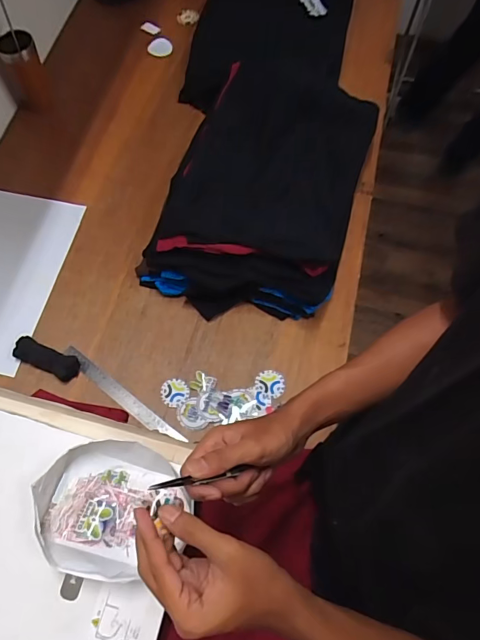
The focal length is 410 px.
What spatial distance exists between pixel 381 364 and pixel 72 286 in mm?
643

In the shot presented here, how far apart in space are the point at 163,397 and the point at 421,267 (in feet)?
4.94

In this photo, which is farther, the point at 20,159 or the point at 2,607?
the point at 20,159

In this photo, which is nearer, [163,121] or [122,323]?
[122,323]

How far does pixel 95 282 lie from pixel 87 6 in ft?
2.84

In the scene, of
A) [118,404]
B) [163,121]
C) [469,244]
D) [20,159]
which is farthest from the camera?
[163,121]

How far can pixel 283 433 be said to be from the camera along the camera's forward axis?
390 millimetres

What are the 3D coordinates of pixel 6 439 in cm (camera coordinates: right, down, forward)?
(-33.1, 16.9, 54.4)

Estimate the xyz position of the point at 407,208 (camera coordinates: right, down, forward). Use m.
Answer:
(0.749, -0.489, 2.033)

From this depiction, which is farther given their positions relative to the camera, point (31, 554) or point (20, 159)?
point (20, 159)

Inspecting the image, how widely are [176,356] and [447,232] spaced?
5.330ft

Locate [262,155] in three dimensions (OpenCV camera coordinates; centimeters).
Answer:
(4.4, -33.8, 92.8)

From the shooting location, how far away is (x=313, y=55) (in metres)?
1.14

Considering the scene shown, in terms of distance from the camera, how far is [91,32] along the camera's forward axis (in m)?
1.15

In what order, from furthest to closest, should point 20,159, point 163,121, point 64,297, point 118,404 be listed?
point 163,121 > point 20,159 > point 64,297 > point 118,404

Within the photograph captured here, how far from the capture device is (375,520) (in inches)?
15.40

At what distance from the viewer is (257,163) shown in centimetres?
92.8

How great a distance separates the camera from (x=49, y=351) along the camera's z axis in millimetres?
770

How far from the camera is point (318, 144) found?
3.167 ft

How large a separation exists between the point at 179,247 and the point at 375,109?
559mm

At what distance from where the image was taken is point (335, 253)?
2.574 ft

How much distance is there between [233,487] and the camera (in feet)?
1.23

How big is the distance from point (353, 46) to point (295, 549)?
119.8 centimetres
